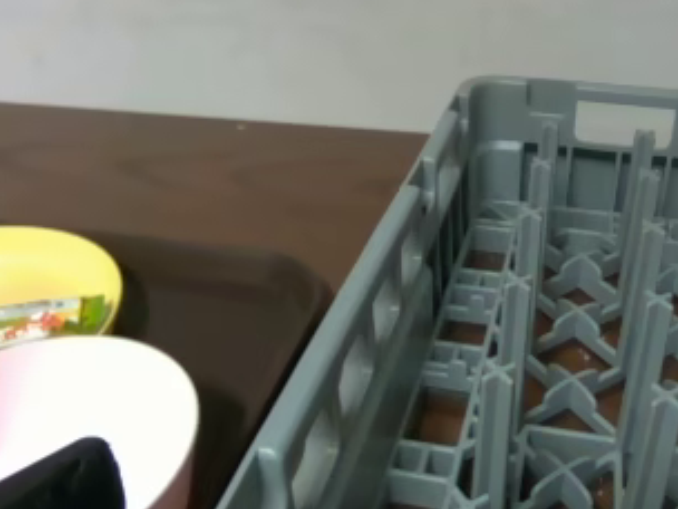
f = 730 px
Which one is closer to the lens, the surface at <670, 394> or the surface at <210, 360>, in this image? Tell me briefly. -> The surface at <670, 394> is in front.
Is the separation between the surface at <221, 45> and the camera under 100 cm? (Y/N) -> Y
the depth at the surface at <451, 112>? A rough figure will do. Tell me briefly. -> About 40 cm.
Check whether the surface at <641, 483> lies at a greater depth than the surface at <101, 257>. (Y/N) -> N
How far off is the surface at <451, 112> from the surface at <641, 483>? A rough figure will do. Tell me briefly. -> Around 24 cm.
